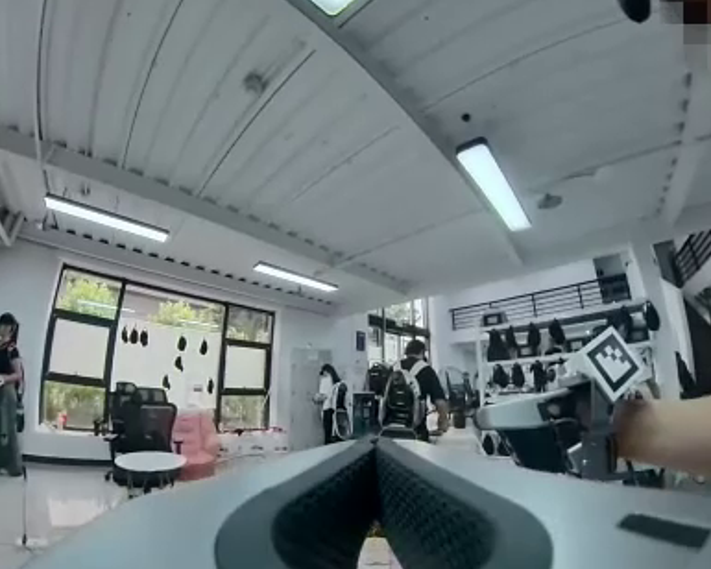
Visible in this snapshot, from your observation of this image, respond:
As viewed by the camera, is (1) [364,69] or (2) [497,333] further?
(2) [497,333]

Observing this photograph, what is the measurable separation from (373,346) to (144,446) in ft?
14.79

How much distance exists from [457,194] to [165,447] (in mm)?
3634

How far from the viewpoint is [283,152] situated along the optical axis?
2030mm

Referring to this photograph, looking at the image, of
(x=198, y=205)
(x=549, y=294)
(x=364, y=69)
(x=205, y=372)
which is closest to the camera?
(x=364, y=69)

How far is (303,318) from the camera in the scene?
211.94 inches

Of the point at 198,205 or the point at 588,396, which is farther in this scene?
the point at 198,205

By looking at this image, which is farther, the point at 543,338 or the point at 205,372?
the point at 205,372

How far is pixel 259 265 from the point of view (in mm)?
3107

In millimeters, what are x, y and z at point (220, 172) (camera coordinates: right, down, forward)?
(-1138, -954, 2197)

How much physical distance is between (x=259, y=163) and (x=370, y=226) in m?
1.34

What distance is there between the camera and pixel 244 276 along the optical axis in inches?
174.16

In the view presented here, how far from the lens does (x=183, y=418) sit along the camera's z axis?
2831mm

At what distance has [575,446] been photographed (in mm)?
202

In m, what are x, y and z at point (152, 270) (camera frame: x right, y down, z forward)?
(-2.949, -0.248, 3.614)

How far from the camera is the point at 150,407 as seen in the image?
2.21m

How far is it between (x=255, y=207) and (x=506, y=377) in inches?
127.76

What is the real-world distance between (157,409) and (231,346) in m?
2.35

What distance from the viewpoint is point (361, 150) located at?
6.632ft

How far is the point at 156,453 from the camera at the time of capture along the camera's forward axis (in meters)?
1.68

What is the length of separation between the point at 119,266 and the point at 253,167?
9.941 ft

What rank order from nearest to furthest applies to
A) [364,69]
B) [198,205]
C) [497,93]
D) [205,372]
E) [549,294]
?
1. [364,69]
2. [497,93]
3. [198,205]
4. [205,372]
5. [549,294]

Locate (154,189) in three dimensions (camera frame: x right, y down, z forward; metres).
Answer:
(-1.791, -0.872, 2.176)
